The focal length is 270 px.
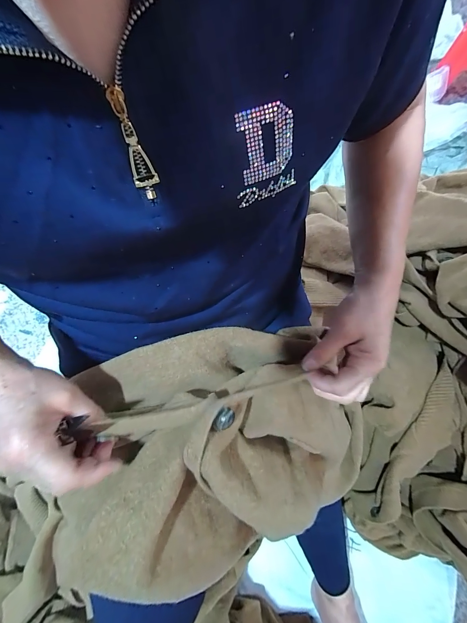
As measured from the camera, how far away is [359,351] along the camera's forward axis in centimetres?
27.0

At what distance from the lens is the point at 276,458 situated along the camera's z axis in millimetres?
303

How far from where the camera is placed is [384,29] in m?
0.156

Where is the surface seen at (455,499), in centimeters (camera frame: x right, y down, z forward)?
(42.1, 35.7, 51.4)

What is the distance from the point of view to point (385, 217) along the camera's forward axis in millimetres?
289

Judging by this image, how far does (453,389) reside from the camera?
0.505 metres

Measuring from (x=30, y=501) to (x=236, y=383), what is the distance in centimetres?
64.1

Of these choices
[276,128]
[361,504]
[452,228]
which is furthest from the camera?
[361,504]

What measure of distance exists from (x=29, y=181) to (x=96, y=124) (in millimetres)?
47

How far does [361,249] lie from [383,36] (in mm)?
182

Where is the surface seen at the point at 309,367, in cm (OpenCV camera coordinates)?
(8.2, 6.0, 29.2)

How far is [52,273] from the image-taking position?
0.640 ft

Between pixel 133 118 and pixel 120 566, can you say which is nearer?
pixel 133 118

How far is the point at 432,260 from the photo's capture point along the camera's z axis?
0.479m

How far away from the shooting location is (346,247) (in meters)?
0.582

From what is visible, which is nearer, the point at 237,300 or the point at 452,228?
the point at 237,300

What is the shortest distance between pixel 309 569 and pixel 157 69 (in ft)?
2.959

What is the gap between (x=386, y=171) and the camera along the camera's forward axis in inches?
11.64

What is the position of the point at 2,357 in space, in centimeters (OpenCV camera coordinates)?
(-20.6, 4.1, 24.1)

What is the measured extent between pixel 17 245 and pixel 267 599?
839mm

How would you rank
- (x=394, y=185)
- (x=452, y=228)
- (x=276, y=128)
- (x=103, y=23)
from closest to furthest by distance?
(x=103, y=23)
(x=276, y=128)
(x=394, y=185)
(x=452, y=228)

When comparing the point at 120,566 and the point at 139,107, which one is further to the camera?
the point at 120,566

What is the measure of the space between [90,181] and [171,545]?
0.297 metres
